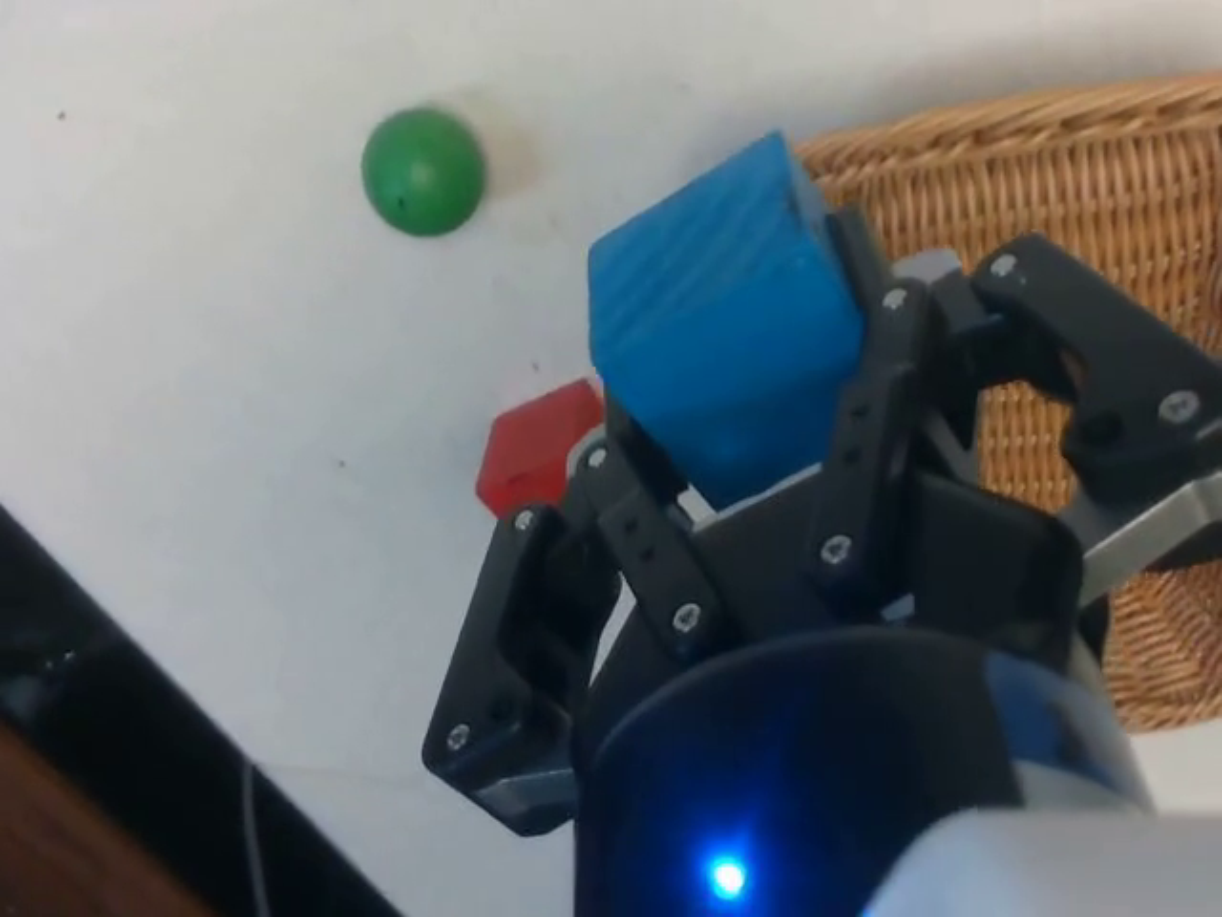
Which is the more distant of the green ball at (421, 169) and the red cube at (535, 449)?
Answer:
red cube
